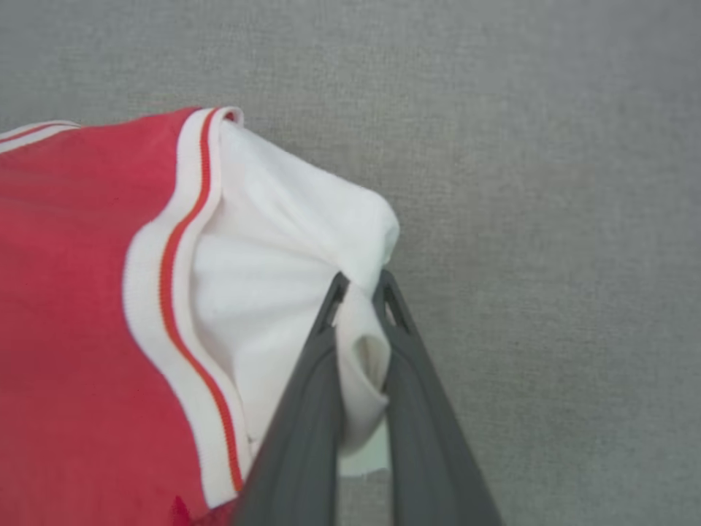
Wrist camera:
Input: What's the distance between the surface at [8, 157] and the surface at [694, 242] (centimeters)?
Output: 35.8 cm.
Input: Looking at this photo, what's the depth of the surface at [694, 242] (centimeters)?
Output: 17.9 cm.
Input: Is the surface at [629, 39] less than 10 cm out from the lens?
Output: No.
